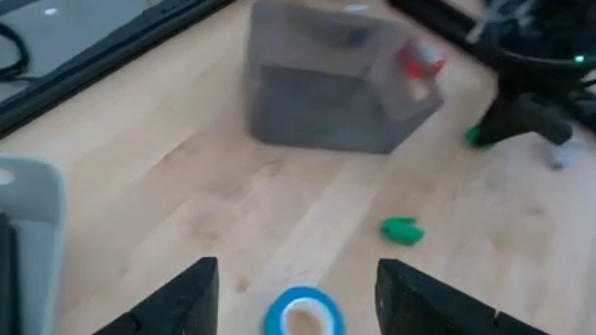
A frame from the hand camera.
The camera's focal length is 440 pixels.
> The blue tape roll near (306, 328) is the target. How far do I shift sideways and vertically to align (centimetres)?
3.3 cm right, 17.3 cm down
